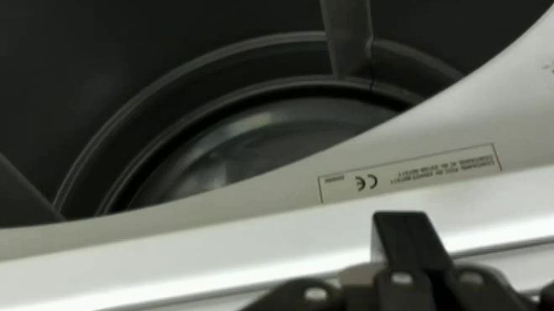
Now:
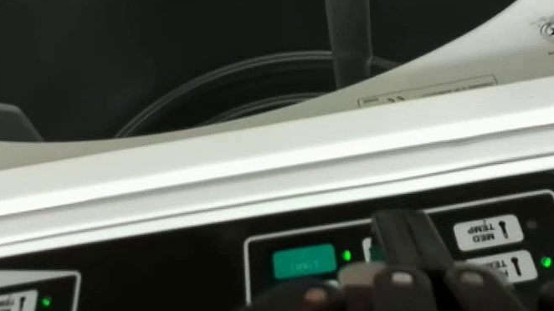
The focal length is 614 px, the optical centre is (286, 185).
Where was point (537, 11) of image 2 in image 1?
[551, 49]
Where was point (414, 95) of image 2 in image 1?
[391, 176]
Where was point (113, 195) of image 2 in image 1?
out of view
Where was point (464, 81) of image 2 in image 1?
[455, 152]
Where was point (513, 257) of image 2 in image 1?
out of view
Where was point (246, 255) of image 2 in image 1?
out of view
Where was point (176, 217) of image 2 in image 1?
out of view
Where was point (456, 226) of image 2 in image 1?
out of view
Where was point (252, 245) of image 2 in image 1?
out of view
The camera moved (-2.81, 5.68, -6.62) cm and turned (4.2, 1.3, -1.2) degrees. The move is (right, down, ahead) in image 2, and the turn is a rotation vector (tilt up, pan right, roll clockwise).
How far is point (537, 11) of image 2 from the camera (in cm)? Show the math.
Match in image 1: (551, 49)
Lens distortion: small
With the camera's turn undone = (551, 49) rotated by (-4.2, -1.3, 1.2) degrees = (534, 102)
Disparity in y = 102 - 11 = 91 px
Pixels from centre = 102 - 185 = -83 px
Depth = (focal length * move down - pixels from centre * move ahead) / disparity = (614 * 5.68 - (-83) * (-6.62)) / 91 = (3487.52 - 549.46) / 91 = 2938.06 / 91 = 32.3 cm
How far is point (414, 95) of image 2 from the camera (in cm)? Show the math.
Match in image 1: (391, 176)
Lens distortion: small
With the camera's turn undone = (391, 176) rotated by (-4.2, -1.3, 1.2) degrees = (377, 223)
Disparity in y = 223 - 95 = 128 px
Pixels from centre = 223 - 185 = 38 px
Depth = (focal length * move down - pixels from centre * move ahead) / disparity = (614 * 5.68 - 38 * (-6.62)) / 128 = (3487.52 - (-251.56)) / 128 = 3739.08 / 128 = 29.2 cm
